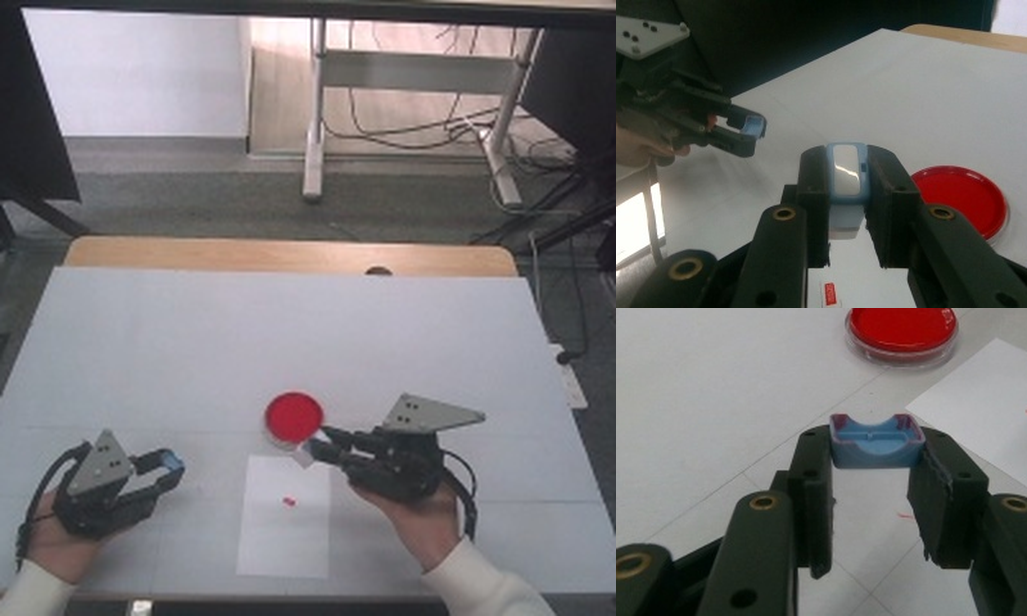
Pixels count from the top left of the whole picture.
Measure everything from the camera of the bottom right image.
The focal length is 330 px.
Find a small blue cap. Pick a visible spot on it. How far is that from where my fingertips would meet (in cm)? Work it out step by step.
Where the fingertips would meet: at (864, 471), depth ~ 10.8 cm
Small blue cap: at (877, 440), depth ~ 8.2 cm
Forward = object depth - fingertip depth = 8.2 - 10.8 = -2.6 cm
Right of the fingertips ~ 0.2 cm
Down from the fingertips ~ -0.7 cm
Distance = sqrt(forward**2 + right**2 + down**2) = sqrt((-2.6)**2 + 0.2**2 + (-0.7)**2) = 2.7 cm
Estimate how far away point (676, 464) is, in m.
0.179
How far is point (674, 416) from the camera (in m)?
0.200
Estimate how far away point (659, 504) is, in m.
0.164
